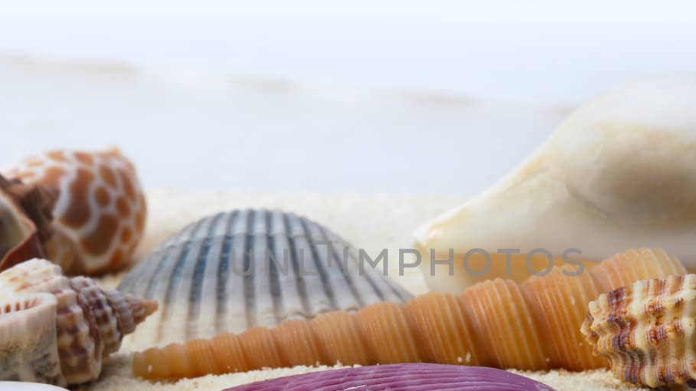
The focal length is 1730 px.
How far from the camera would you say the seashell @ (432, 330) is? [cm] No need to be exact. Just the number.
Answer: 25
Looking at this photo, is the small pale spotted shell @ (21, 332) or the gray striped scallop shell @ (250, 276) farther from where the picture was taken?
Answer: gray striped scallop shell
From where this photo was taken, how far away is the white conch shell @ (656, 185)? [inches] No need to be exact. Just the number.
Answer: 11
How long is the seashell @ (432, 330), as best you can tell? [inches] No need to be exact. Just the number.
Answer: 3
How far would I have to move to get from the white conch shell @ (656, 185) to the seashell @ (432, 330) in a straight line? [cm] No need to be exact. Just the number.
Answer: 6
